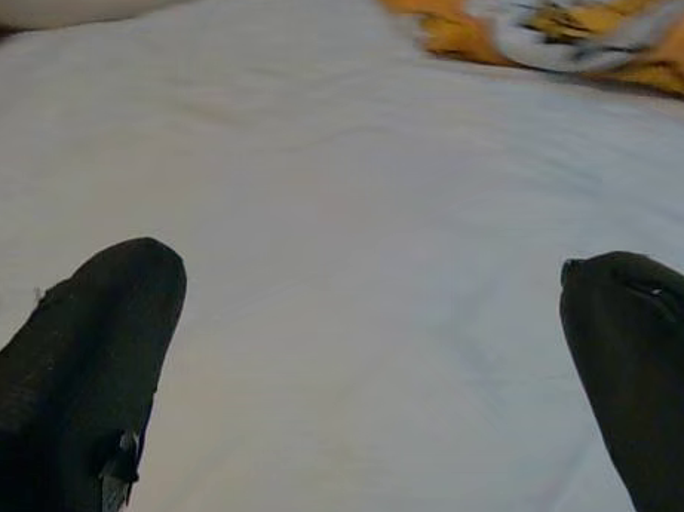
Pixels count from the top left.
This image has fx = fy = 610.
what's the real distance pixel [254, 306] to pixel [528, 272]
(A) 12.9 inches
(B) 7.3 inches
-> B
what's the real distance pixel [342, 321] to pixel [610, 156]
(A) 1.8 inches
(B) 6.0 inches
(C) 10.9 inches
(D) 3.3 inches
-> C
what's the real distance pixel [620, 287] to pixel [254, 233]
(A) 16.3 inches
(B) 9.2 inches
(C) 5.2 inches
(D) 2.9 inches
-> A
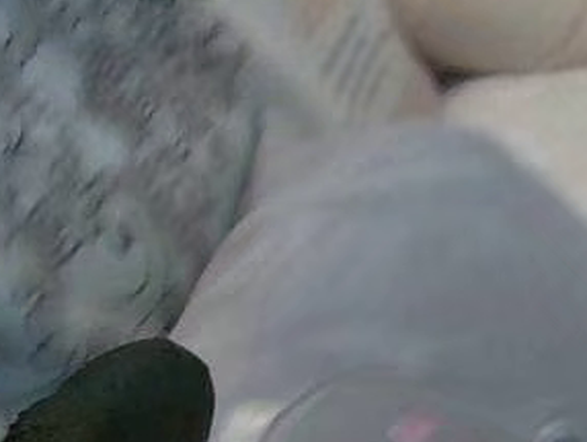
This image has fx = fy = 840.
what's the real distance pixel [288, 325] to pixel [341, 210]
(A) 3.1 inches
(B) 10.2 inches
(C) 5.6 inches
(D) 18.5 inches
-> A
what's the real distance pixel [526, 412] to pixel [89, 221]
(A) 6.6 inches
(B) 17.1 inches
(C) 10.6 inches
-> A
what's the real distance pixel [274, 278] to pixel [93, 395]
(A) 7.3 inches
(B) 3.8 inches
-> A
